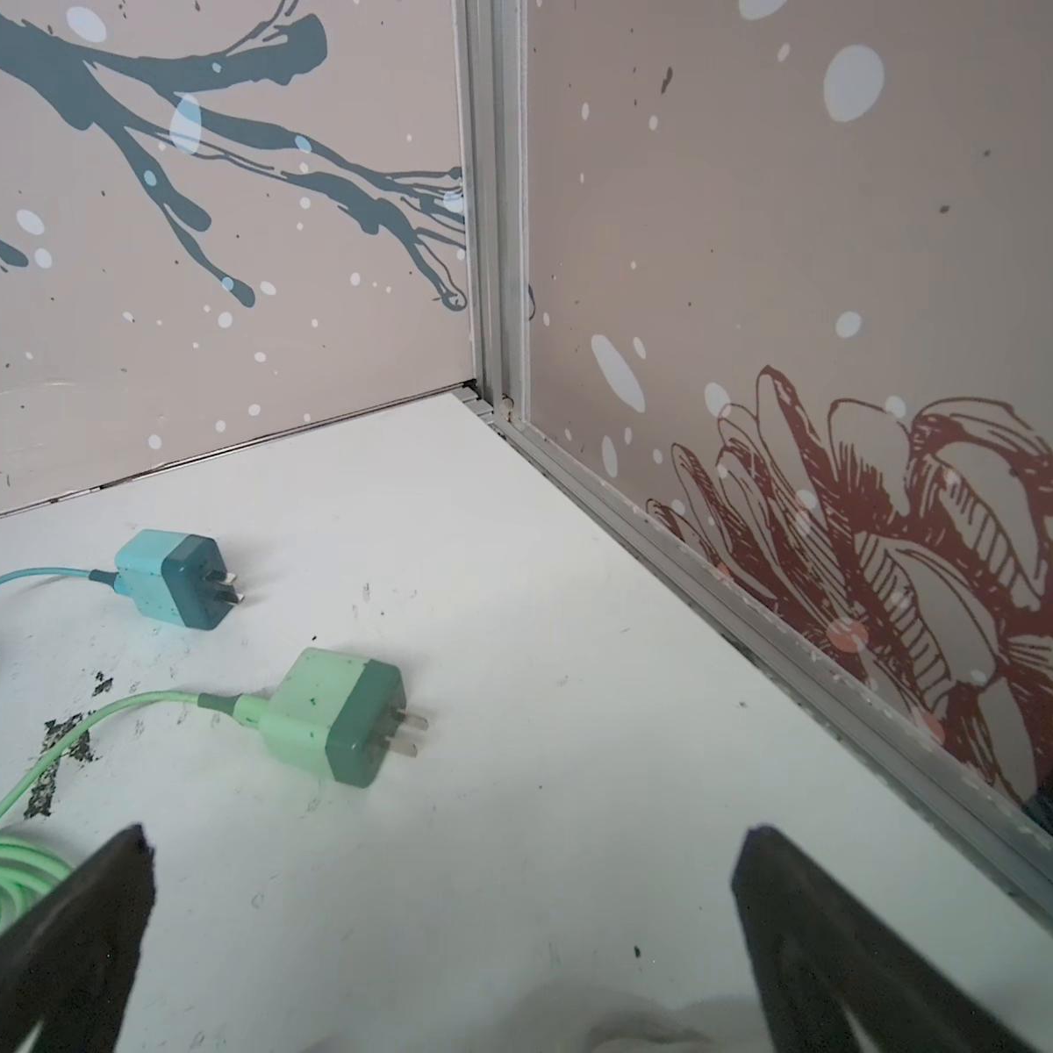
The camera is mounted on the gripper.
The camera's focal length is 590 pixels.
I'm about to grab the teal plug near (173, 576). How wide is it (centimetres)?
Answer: Approximately 5.7cm
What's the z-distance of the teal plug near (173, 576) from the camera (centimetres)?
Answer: Approximately 27.9cm
